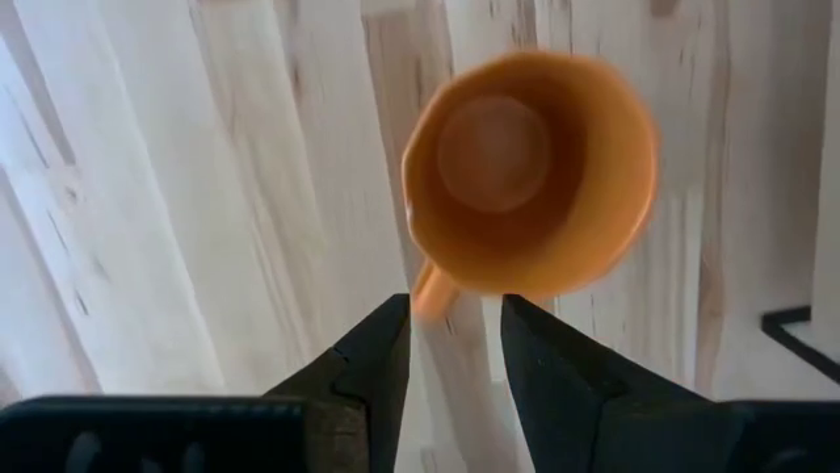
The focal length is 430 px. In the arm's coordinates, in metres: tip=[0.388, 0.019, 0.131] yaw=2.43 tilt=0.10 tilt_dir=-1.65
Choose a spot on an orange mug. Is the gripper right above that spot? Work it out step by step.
Orange mug: at (528, 171)
Going straight down, the gripper lands at: (458, 244)
Offset right in the picture ≈ 0.039 m
Offset up in the picture ≈ 0.022 m
Picture right, in the arm's axes = (cos(yaw), sin(yaw)) = (cos(2.43), sin(2.43)) = (-0.757, 0.653)
Picture up, in the arm's axes = (-sin(yaw), cos(yaw)) = (-0.653, -0.757)
Move = offset right × picture right + offset up × picture up = 0.039 × (-0.757, 0.653) + 0.022 × (-0.653, -0.757) = (-0.044, 0.009) m
New position = tip + move = (0.388, 0.019) + (-0.044, 0.009) = (0.344, 0.028) m
Length of the move = √((-0.044)² + 0.009²) = 0.045 m
Lined up (within 0.02 m)? 0.045 ≥ 0.02, so no
